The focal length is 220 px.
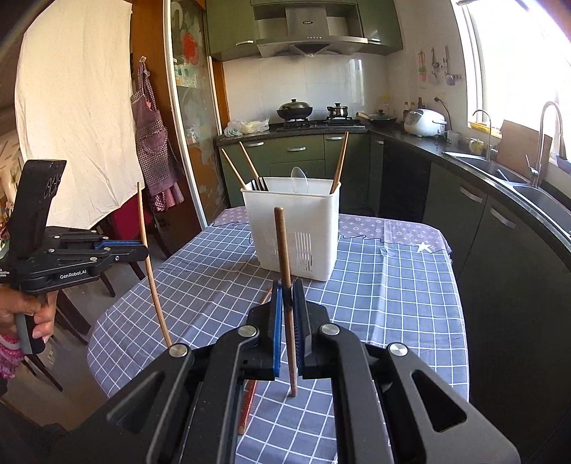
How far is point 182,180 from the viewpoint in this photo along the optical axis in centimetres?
127.2

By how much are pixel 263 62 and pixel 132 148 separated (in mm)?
1549

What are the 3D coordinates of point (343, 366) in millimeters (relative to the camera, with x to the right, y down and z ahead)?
(19, 42, 60)

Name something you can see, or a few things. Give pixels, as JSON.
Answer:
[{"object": "darker chopstick", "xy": [284, 250]}, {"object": "sink counter", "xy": [500, 167]}]

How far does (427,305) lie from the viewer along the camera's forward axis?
0.923 ft

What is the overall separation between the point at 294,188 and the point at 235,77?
2.16 metres

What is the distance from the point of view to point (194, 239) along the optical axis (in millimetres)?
536

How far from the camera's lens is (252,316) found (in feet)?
0.32

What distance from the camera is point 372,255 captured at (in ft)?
1.32

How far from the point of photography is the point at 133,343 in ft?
0.89

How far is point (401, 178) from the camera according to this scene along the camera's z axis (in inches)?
47.69

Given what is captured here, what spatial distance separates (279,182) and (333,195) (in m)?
0.11

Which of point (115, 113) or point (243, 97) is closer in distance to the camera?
point (115, 113)

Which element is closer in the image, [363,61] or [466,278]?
[466,278]

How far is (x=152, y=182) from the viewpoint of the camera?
117.3 centimetres

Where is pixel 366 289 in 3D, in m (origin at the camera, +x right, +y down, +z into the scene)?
(0.135, 0.088, 0.334)

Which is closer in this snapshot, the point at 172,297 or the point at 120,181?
the point at 172,297

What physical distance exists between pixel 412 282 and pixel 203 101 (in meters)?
1.79
